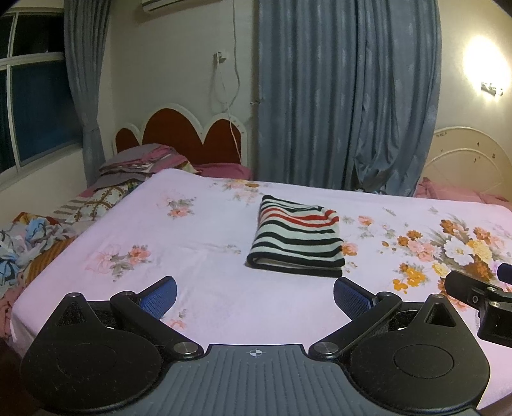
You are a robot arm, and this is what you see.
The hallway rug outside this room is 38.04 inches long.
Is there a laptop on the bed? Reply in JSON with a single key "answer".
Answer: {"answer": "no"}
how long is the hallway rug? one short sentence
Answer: The hallway rug is 38.04 inches long.
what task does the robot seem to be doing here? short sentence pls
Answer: It looks like the robot is folding laundry on a bed.
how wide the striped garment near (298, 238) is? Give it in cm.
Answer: roughly 20.9 centimetres
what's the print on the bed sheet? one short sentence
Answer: The bed sheet has a floral print.
